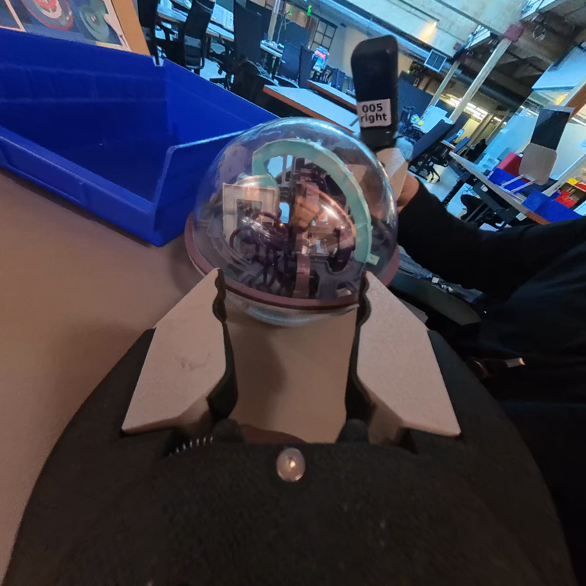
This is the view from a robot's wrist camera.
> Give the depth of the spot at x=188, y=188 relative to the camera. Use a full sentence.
The camera sees the spot at x=188, y=188 at a depth of 23.3 centimetres.
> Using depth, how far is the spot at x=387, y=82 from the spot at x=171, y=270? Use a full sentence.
The segment joining the spot at x=387, y=82 and the spot at x=171, y=270 has a length of 29.3 centimetres.
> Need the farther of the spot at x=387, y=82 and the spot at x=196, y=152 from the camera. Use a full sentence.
In terms of distance to the camera, between the spot at x=387, y=82 and the spot at x=196, y=152 the larger belongs to the spot at x=387, y=82.
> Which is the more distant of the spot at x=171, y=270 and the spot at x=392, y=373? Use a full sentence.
Between the spot at x=171, y=270 and the spot at x=392, y=373, the more distant from the lens is the spot at x=171, y=270.
